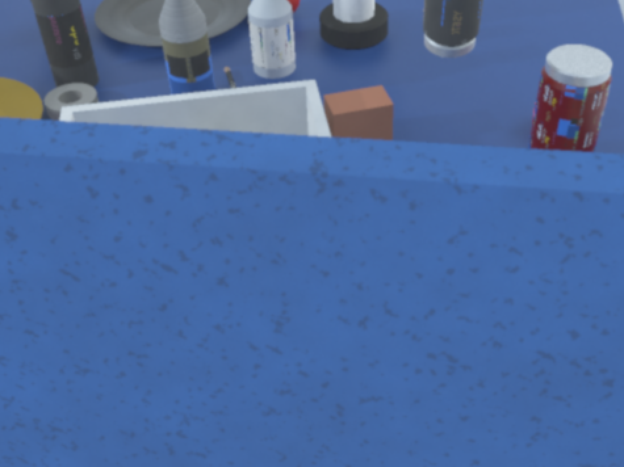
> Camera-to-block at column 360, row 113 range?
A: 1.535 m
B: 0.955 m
B: 0.955 m
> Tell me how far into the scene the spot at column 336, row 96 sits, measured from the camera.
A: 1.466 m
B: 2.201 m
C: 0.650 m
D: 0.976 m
D: 0.976 m
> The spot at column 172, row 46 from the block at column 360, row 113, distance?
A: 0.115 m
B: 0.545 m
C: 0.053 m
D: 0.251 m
D: 0.251 m
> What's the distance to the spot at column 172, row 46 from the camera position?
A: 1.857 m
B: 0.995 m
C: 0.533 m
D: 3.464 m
B: 0.995 m
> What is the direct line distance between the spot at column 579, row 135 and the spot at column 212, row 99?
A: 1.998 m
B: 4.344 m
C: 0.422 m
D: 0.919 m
C: 0.422 m
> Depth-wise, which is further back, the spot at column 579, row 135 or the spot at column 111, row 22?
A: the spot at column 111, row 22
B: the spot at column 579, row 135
A: the spot at column 111, row 22
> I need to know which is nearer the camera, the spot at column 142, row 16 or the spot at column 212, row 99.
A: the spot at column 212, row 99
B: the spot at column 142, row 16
A: the spot at column 212, row 99
